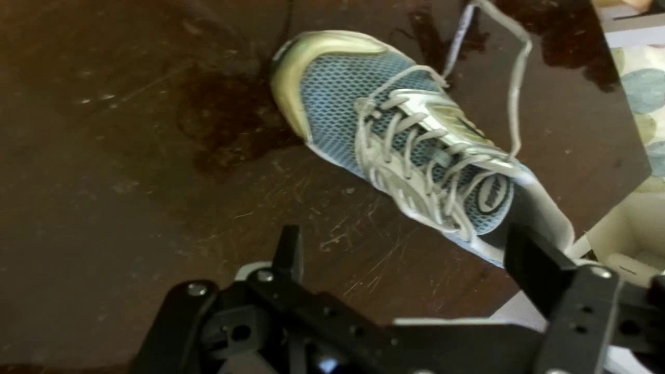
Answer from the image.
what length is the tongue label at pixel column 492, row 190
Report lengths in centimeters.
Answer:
2.5 centimeters
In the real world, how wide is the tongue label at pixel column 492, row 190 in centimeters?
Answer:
1.8 centimeters
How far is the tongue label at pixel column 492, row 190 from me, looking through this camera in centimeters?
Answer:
24.2 centimeters
